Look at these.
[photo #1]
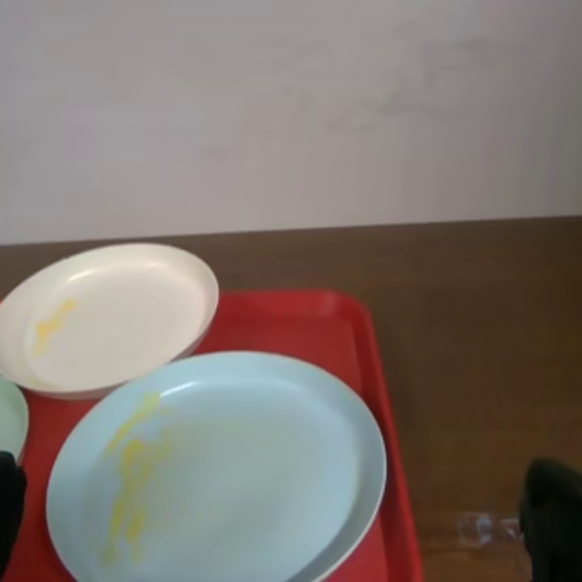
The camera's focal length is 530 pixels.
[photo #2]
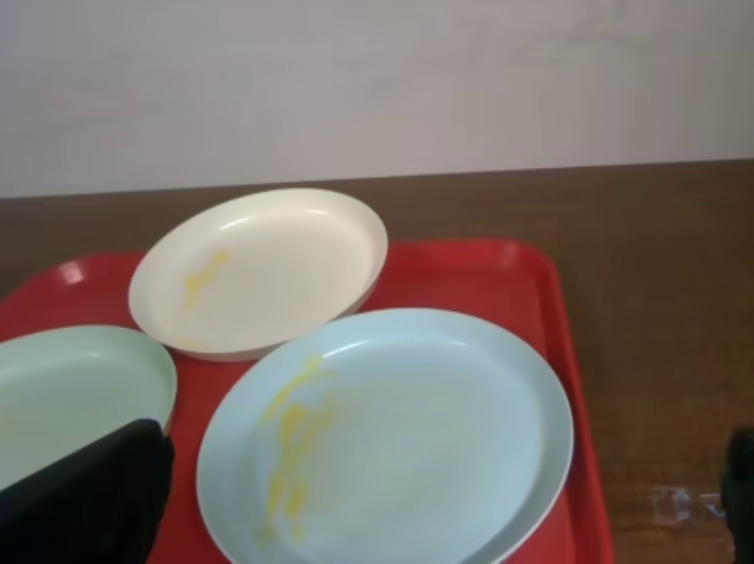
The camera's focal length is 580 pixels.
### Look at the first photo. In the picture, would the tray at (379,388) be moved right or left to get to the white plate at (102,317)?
Left.

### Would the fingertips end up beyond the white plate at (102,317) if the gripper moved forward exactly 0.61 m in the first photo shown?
Yes.

